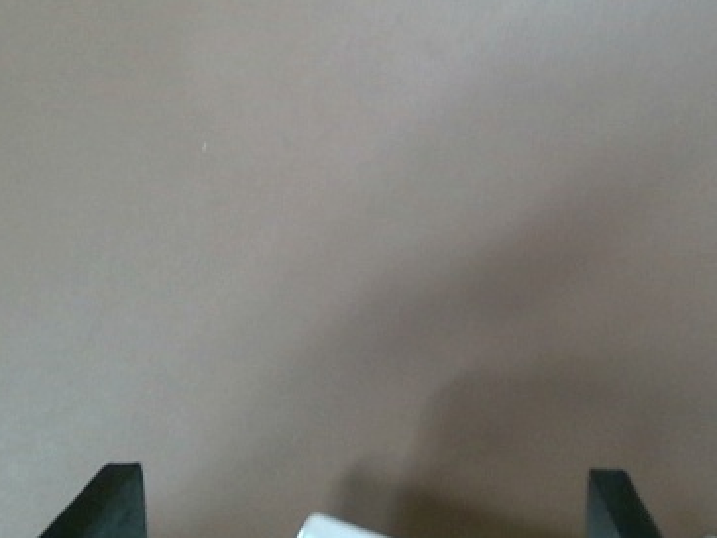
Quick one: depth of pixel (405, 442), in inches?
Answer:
Pixel (405, 442) sits about 16.5 inches away.
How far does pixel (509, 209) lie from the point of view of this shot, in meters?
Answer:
I'd estimate 0.372 meters.
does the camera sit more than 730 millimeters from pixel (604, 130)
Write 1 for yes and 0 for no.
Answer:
0
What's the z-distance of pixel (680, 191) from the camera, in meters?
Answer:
About 0.353 meters.
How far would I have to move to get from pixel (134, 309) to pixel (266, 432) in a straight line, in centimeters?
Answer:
About 9.9 centimeters.
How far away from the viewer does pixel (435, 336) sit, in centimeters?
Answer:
About 39.9 centimeters.
